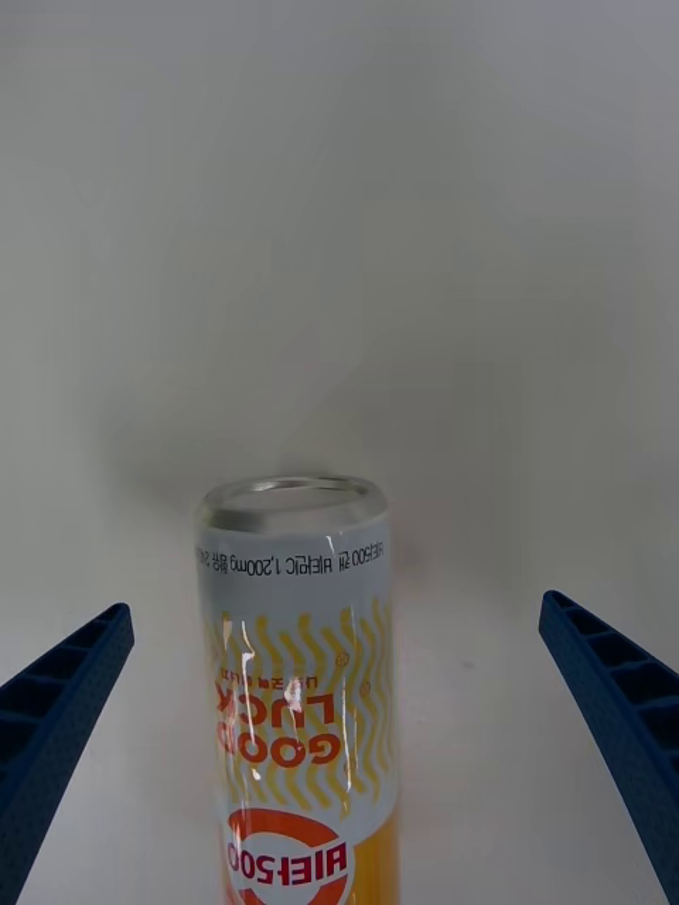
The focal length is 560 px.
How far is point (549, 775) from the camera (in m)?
0.176
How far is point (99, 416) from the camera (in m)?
0.187
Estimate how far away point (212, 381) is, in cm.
17.8
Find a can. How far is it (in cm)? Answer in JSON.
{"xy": [296, 604], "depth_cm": 12.8}
